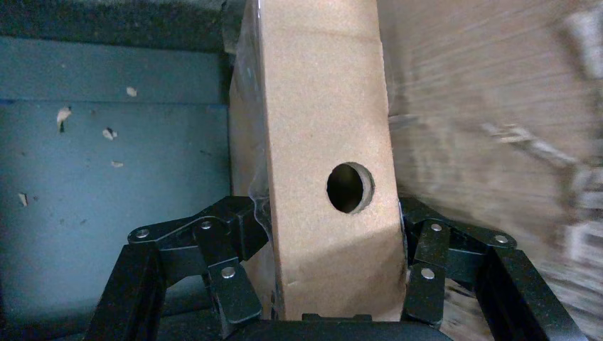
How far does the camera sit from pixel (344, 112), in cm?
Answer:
12.0
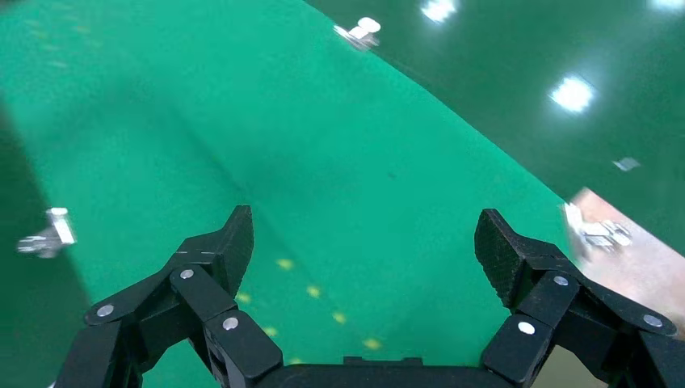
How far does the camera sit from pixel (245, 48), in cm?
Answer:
63.4
